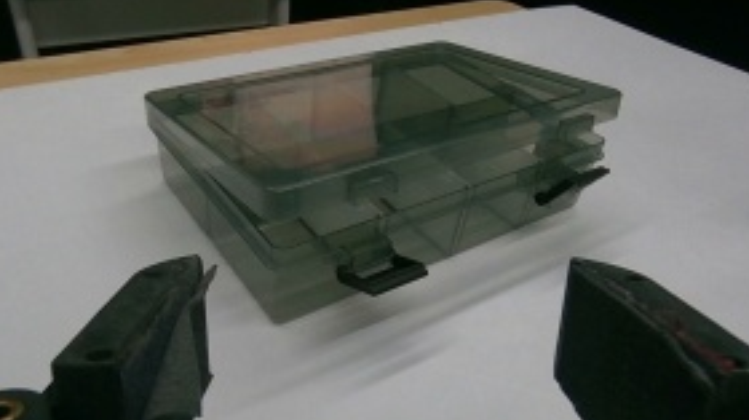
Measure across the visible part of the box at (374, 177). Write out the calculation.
Physical size ~ 21.2 cm
Edge pixels: (188, 210), (599, 139)
Size in pixels = sqrt((599 - 188)**2 + (210 - 139)**2) = 417 px
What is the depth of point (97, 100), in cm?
37.8
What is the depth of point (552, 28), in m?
0.581
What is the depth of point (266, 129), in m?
0.291
